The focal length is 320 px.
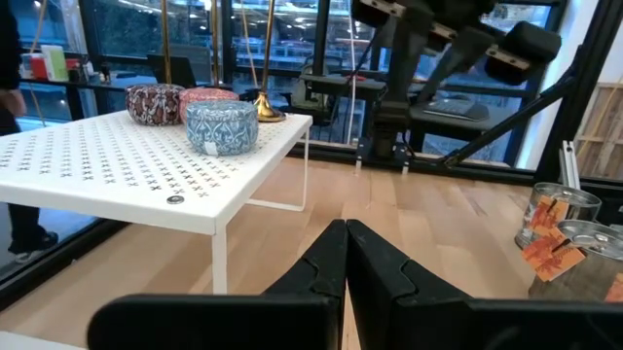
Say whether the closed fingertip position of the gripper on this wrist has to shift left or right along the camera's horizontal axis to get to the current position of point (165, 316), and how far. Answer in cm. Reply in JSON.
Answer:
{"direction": "left", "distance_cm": 2.7}

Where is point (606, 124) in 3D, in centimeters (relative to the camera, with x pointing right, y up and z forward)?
(280.9, 51.2, 299.5)

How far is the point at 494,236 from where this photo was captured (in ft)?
1.59

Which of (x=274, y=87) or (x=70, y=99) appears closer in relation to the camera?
(x=70, y=99)

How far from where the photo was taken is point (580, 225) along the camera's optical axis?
34.4 cm

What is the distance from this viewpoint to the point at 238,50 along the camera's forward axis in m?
3.37

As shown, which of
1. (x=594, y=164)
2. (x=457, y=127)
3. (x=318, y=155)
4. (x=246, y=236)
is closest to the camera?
(x=246, y=236)

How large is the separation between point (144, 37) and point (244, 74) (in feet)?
3.75

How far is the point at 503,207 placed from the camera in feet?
1.93

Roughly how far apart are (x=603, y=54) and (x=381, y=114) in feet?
1.37

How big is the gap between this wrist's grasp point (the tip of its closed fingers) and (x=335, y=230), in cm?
1.6

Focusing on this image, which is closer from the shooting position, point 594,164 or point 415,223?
point 415,223

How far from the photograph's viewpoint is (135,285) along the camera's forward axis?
330 millimetres

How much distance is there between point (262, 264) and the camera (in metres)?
0.38

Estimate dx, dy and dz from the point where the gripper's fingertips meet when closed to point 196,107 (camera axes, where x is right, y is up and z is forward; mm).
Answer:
(-108, 78, 150)

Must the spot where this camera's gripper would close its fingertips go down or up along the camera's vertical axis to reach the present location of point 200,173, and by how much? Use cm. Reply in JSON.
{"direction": "up", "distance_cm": 2.2}

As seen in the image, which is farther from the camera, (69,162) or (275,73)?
(275,73)

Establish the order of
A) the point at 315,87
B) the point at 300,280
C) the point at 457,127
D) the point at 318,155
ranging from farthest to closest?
the point at 315,87
the point at 457,127
the point at 318,155
the point at 300,280

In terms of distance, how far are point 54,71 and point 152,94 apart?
234.5 centimetres

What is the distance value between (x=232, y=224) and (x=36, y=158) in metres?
0.26

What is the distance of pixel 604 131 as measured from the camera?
3.02 metres

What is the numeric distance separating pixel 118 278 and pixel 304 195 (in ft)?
0.94

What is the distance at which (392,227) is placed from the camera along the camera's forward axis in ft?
1.60

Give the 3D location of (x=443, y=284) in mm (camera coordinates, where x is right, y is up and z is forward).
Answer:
(26, -21, 63)

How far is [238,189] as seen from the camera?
0.685 ft

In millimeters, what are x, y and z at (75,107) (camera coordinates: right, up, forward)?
(-1894, 562, 2469)

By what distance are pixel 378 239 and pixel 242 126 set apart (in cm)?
20.2
